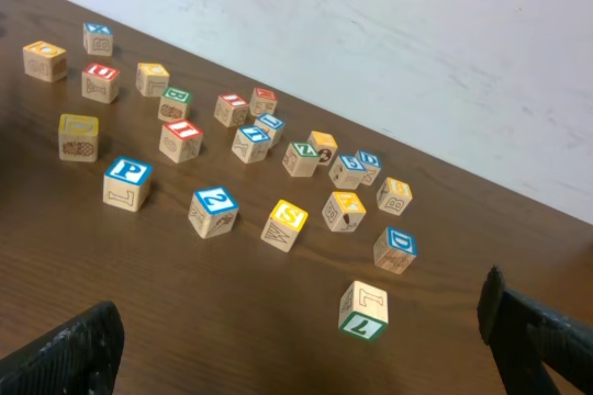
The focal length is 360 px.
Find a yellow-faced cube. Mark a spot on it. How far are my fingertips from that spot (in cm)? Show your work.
Where the fingertips would meet: at (292, 326), depth ≈ 9.5 cm
Yellow-faced cube: at (288, 217), depth ≈ 31.9 cm
Forward = object depth − fingertip depth = 31.9 − 9.5 = 22.4 cm
Right of the fingertips ≈ -0.4 cm
Down from the fingertips ≈ -1.5 cm
Straight-line distance = √(forward² + right² + down²) = √(22.4² + (-0.4)² + (-1.5)²) = 22.5 cm
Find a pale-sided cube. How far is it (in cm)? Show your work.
Pixel: (364, 313)
Opposite edges: (354, 336), (373, 286)
Size in the image = √((373 − 354)² + (336 − 286)²) = 53 px
Real size ≈ 4.3 cm
Distance from the camera = focal length × real size / size in the image = 360 × 4.3 / 53 = 29.2 cm
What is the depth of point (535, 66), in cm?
51.3
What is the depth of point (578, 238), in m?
0.579
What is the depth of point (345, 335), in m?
0.285
